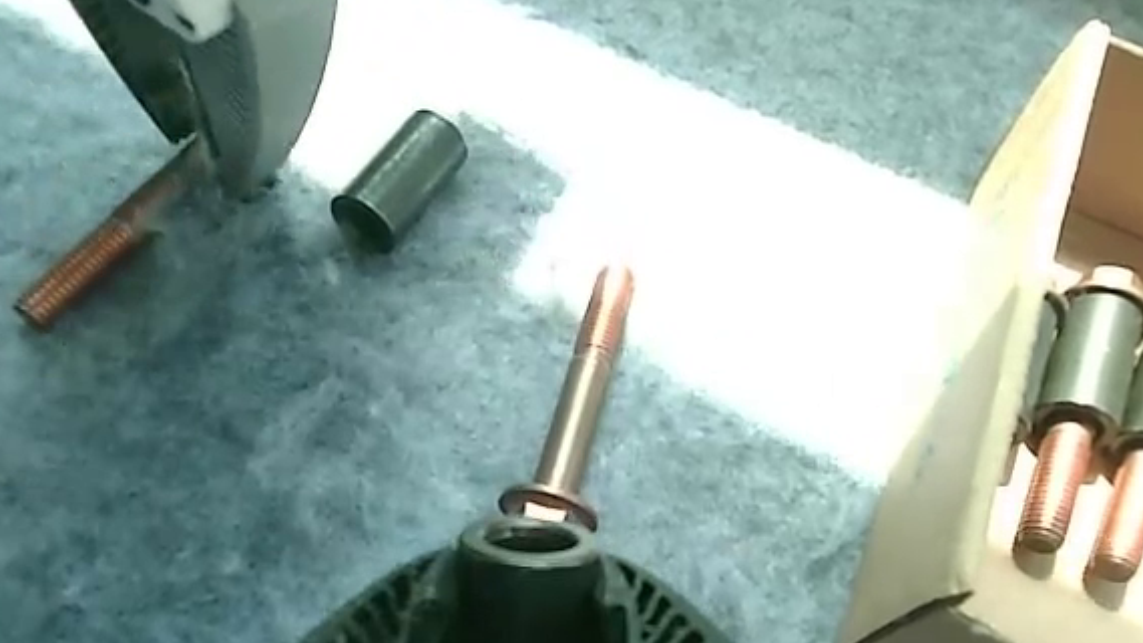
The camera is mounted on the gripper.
Operator: How far does the copper bolt at (1063, 465) extend at its longest?
Robot: 0.030 m
